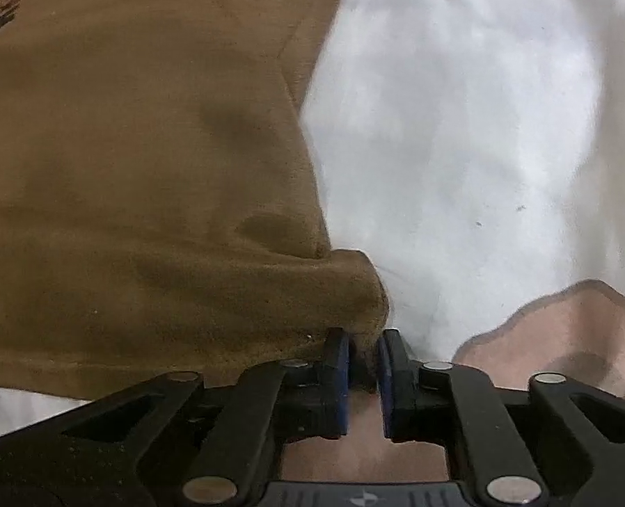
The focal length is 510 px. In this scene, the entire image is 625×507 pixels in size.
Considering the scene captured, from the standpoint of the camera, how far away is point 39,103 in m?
0.18

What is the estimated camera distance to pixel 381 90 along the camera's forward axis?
0.18 metres

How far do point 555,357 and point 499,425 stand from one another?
0.296 ft

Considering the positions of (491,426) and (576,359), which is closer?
(491,426)

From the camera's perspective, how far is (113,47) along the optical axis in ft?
0.59

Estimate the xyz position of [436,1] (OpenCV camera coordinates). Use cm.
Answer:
(4.6, -9.7, 17.8)

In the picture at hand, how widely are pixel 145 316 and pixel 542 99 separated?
15.0 centimetres

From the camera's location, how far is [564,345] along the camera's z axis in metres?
0.15

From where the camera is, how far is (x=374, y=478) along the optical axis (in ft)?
0.45

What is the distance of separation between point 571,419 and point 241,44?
16.8cm

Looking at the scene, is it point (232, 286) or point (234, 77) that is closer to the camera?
point (232, 286)

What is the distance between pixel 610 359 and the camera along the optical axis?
0.14 meters

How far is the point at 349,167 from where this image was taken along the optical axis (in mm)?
178

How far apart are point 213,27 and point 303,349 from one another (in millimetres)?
127

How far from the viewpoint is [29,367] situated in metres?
0.17

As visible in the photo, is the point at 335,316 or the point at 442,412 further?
the point at 335,316

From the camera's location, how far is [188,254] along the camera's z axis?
0.494ft

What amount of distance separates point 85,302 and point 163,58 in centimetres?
9.2

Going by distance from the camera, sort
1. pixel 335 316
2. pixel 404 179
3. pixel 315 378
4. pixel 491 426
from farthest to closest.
1. pixel 404 179
2. pixel 335 316
3. pixel 315 378
4. pixel 491 426

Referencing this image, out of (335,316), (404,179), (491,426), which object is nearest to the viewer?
(491,426)

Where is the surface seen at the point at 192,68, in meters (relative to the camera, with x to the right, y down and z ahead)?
(-0.045, -0.066, 0.176)

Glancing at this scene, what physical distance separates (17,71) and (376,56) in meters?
0.15

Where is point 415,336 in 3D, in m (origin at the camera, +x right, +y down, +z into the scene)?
(0.032, 0.027, 0.162)
